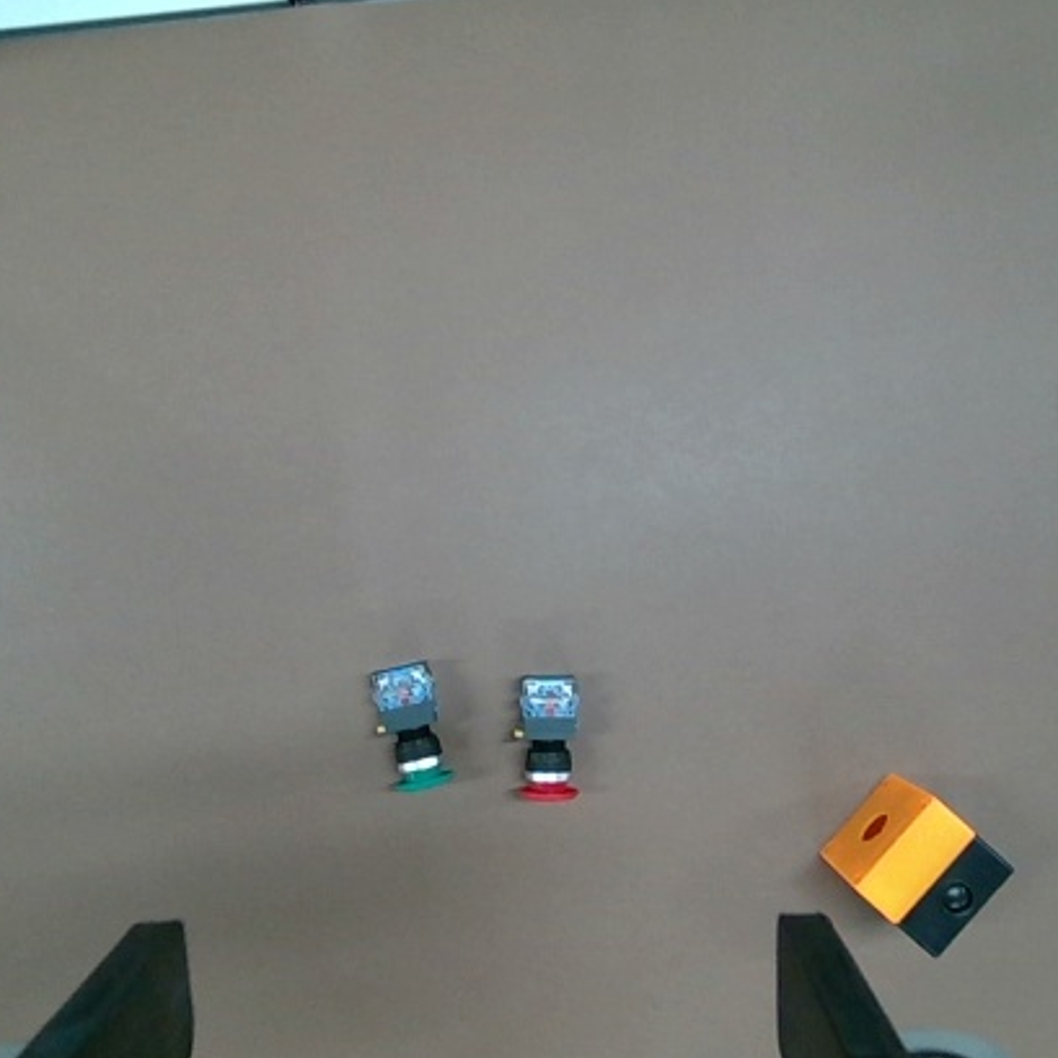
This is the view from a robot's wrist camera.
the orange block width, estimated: 0.071 m.
